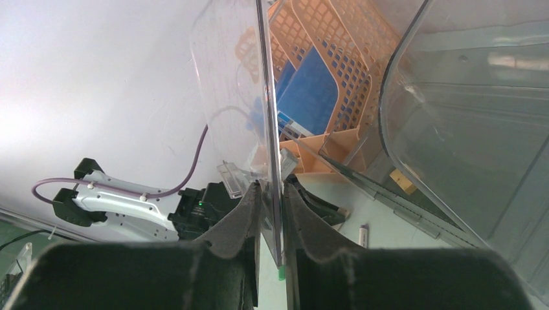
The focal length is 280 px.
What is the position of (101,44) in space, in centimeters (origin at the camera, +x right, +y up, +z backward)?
(-51.0, 32.4, -80.6)

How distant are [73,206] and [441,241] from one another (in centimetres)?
57.8

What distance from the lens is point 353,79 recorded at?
60.5cm

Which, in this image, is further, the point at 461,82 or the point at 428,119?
the point at 428,119

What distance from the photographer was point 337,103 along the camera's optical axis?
577 millimetres

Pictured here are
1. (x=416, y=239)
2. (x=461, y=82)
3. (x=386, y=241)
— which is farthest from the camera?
(x=386, y=241)

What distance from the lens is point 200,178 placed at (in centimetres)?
103.5

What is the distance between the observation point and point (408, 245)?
0.403 metres

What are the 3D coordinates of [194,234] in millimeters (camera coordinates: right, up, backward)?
(-134, -128, -452)

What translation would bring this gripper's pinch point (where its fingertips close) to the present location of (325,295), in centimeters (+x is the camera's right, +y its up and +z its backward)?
(0.9, -0.4, 10.8)

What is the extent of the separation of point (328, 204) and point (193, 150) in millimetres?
633

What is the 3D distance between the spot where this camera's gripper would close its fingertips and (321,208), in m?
0.352

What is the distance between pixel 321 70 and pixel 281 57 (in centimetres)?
10.4

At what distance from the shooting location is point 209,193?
0.411 meters

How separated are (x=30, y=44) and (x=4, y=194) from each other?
452 millimetres

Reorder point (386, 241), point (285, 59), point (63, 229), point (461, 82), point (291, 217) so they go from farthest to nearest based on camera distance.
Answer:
point (63, 229) > point (285, 59) > point (386, 241) > point (461, 82) > point (291, 217)

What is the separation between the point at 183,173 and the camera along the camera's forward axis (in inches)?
39.65

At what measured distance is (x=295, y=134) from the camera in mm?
641

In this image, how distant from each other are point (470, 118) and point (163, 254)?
41.9 centimetres

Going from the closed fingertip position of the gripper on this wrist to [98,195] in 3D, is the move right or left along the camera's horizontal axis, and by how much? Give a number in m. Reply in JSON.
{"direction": "left", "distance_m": 0.298}

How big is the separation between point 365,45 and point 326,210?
0.979ft

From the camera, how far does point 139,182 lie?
0.960 meters

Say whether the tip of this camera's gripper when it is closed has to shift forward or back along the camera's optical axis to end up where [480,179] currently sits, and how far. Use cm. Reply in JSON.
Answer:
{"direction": "forward", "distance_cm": 17.8}

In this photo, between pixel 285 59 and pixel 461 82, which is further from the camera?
pixel 285 59

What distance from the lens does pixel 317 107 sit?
1.985 feet

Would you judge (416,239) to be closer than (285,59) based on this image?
Yes

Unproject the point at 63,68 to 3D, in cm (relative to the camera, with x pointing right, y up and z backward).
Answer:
(-61.0, 24.8, -79.0)
